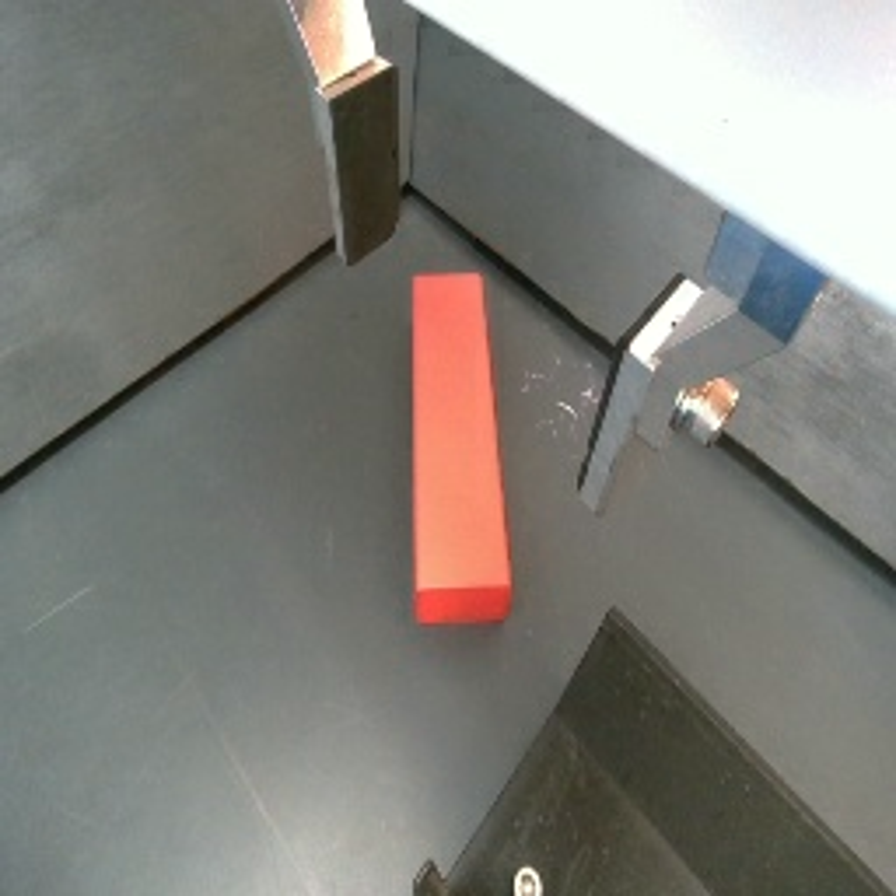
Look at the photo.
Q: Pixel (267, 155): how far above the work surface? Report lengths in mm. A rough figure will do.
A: 47 mm
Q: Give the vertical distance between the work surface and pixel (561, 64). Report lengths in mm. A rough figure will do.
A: 194 mm
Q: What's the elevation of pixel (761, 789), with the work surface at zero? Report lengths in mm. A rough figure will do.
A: 34 mm
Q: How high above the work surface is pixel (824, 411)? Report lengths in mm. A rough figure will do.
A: 31 mm
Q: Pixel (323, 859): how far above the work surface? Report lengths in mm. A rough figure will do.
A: 0 mm
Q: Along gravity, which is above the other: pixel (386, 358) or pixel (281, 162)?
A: Pixel (281, 162)
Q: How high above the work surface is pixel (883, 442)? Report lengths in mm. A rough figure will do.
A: 33 mm
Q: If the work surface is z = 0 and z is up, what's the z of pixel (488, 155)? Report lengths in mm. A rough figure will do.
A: 35 mm
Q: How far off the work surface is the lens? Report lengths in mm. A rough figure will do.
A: 231 mm
